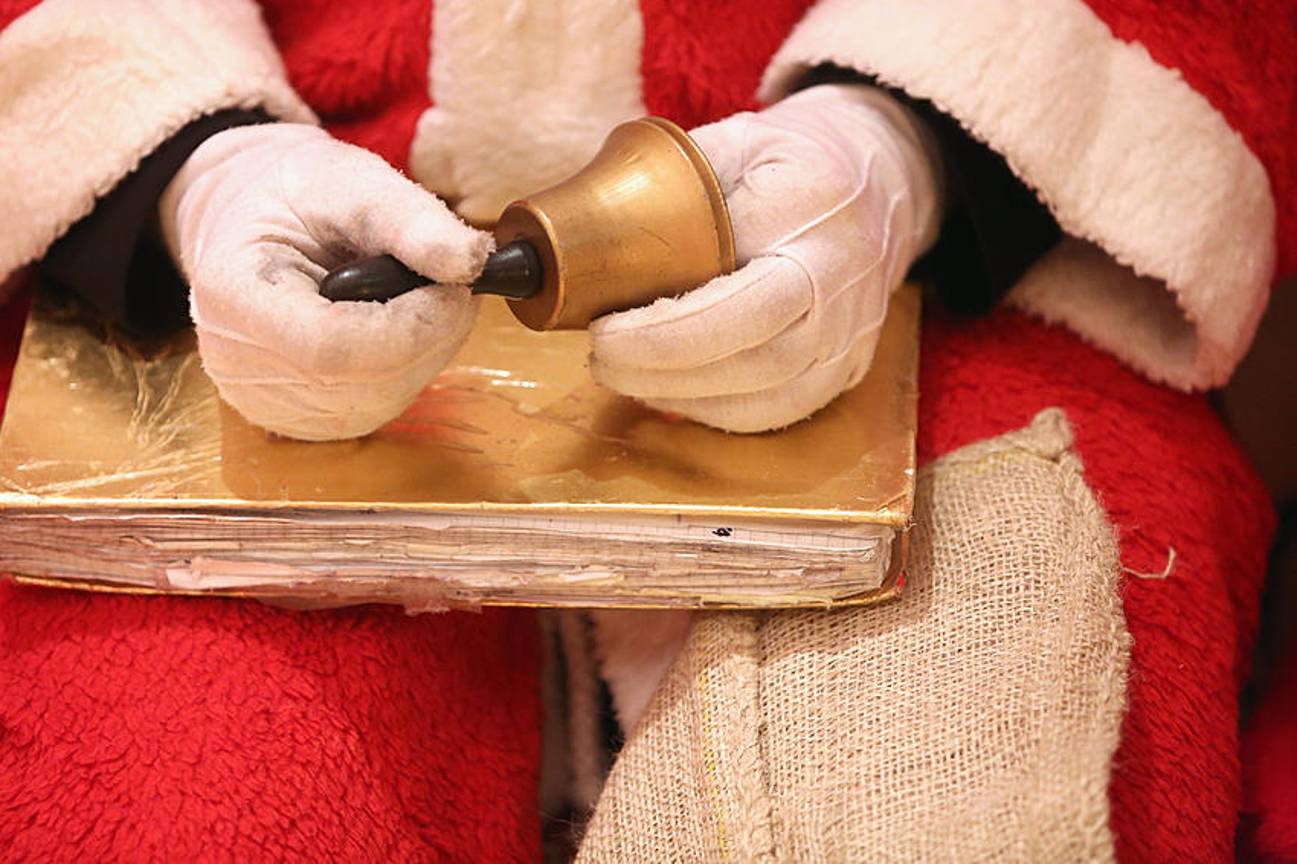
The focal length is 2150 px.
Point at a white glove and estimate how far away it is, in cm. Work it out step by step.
Position in the image: (792, 263)
Endpoints: (679, 412), (902, 107)
Apparent size = √((902 - 679)² + (412 - 107)²) = 378 px
Real size ≈ 12.5 cm
Distance = focal length × real size / apparent size = 2150 × 12.5 / 378 = 71.1 cm
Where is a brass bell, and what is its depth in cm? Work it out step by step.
Position in the image: (592, 235)
Endpoints: (327, 296), (724, 199)
Apparent size = √((724 - 327)² + (296 - 199)²) = 409 px
Real size ≈ 12.9 cm
Distance = focal length × real size / apparent size = 2150 × 12.9 / 409 = 67.8 cm
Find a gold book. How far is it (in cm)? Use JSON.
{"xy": [449, 487], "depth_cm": 70.5}
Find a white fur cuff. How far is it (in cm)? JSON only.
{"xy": [1074, 148], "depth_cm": 76.5}
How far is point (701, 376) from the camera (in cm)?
70.1
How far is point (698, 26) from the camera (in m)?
0.800
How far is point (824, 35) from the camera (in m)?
0.783
